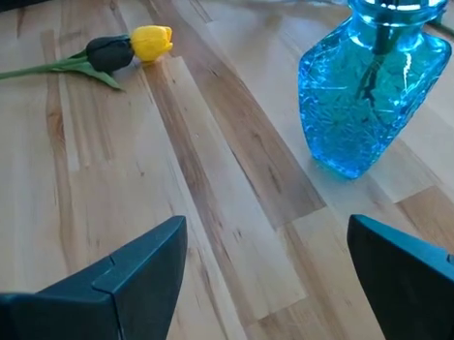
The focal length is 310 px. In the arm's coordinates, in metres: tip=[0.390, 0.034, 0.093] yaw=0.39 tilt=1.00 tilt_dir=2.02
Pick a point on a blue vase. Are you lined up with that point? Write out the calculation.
Blue vase: at (372, 92)
Spot straight below the gripper: (275, 305)
Gap right in the picture ≈ 0.057 m
Gap up in the picture ≈ 0.085 m
Picture right, in the arm's axes = (cos(yaw), sin(yaw)) = (cos(0.39), sin(0.39)) = (0.925, 0.380)
Picture up, in the arm's axes = (-sin(yaw), cos(yaw)) = (-0.380, 0.925)
Move = gap right × picture right + gap up × picture up = 0.057 × (0.925, 0.380) + 0.085 × (-0.380, 0.925) = (0.020, 0.100) m
New position = tip + move = (0.390, 0.034) + (0.020, 0.100) = (0.410, 0.134) m
Length of the move = √(0.020² + 0.100²) = 0.102 m
Lined up (within 0.02 m)? 0.102 ≥ 0.02, so no
